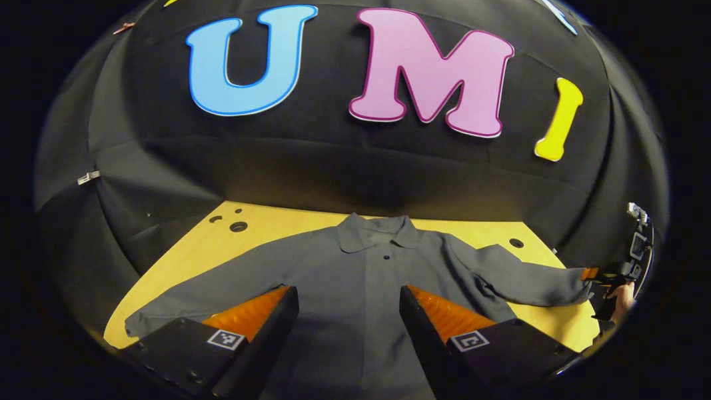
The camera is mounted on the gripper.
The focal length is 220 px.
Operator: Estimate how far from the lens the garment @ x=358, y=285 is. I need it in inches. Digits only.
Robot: 14.9
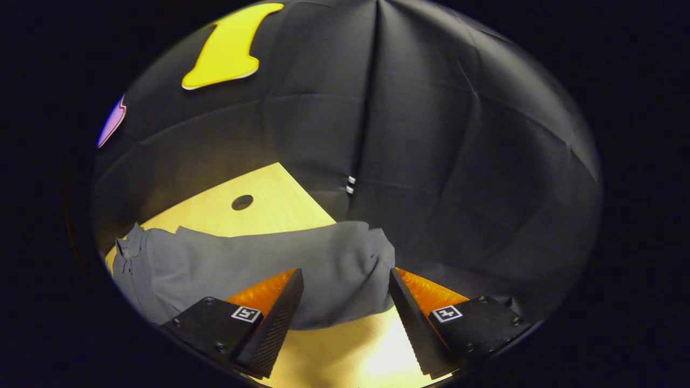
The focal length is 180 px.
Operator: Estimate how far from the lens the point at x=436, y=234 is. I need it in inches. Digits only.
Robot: 21.0
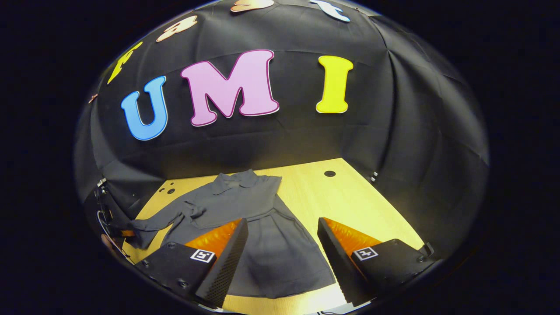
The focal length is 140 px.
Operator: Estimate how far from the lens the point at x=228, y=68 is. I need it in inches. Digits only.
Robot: 14.7
